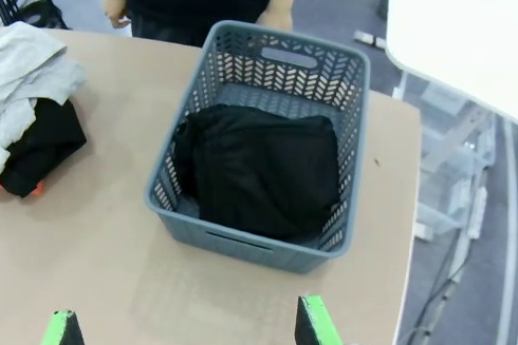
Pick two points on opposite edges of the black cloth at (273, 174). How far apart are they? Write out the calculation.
Real size ≈ 19.4 cm
Opposite edges: (175, 162), (337, 182)
Size in pixels = √((337 − 175)² + (182 − 162)²) = 163 px
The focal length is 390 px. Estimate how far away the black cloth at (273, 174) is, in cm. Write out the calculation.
Depth = focal length × real size / size in pixels = 390 × 19.4 / 163 = 46.4 cm
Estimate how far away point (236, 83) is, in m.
0.603
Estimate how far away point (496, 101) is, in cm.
60.0
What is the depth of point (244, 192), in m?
0.427
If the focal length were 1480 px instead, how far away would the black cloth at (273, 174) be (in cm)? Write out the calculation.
Depth = focal length × real size / size in pixels = 1480 × 19.4 / 163 = 176.1 cm
